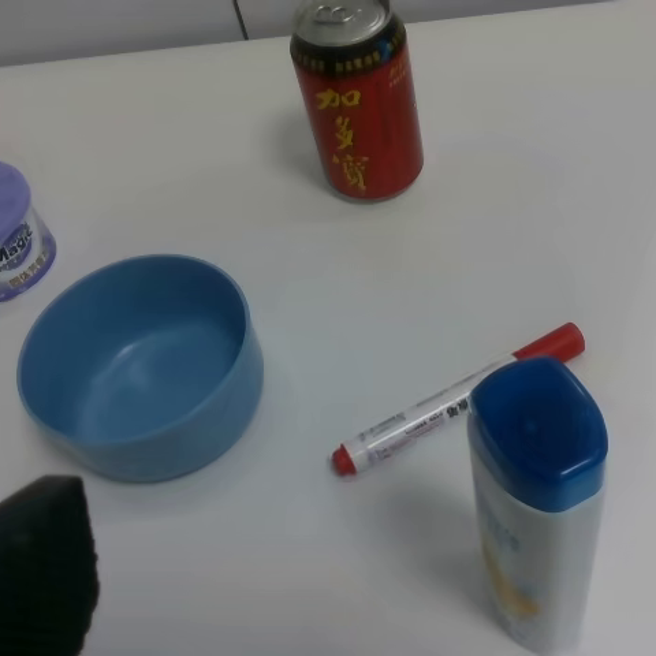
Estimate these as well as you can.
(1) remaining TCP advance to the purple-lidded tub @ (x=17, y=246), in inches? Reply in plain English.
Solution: The forward distance from the fingertips along the gripper's axis to the purple-lidded tub @ (x=17, y=246) is 14 inches.
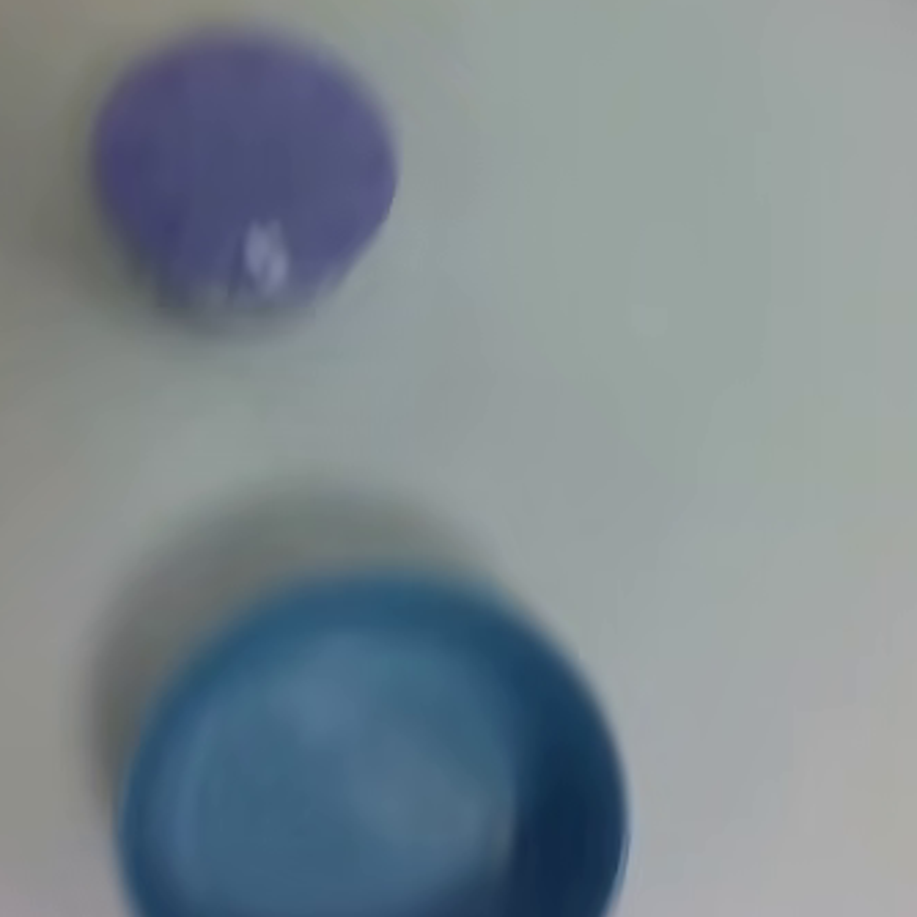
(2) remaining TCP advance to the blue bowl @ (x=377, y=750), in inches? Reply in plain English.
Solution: The forward distance from the fingertips along the gripper's axis to the blue bowl @ (x=377, y=750) is 9 inches.
